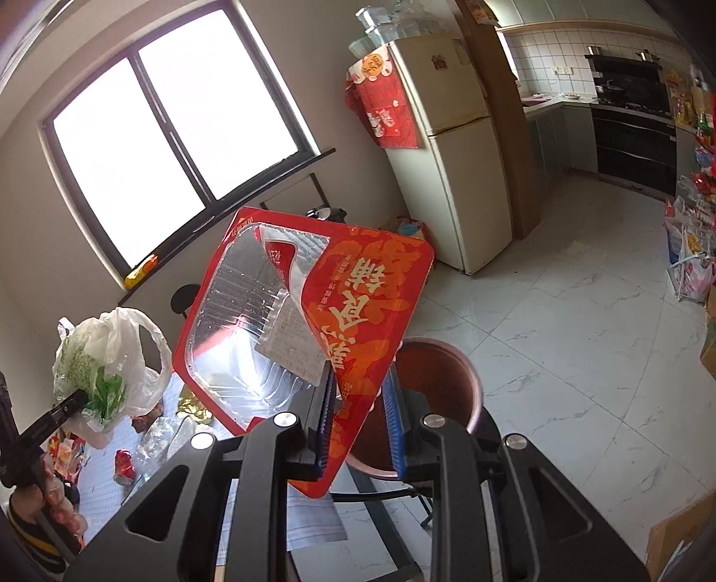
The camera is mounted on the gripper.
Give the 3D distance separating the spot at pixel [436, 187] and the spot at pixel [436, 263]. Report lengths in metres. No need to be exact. 0.60 m
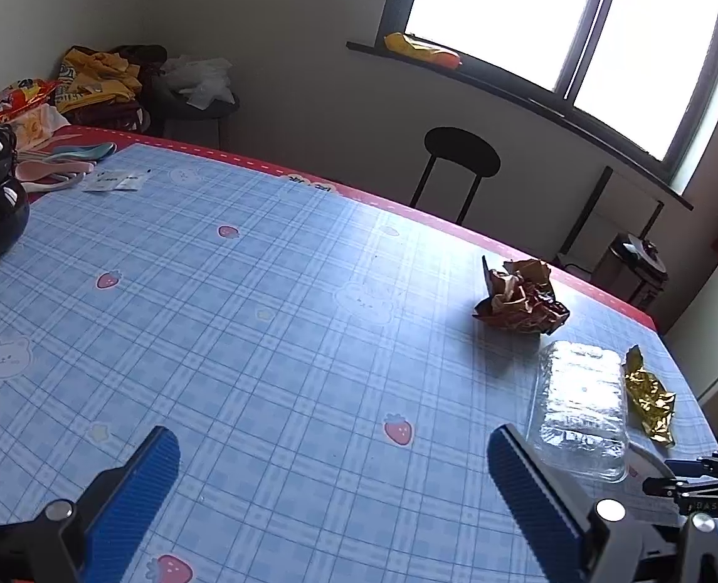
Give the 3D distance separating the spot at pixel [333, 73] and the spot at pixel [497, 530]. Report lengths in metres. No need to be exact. 1.28 m
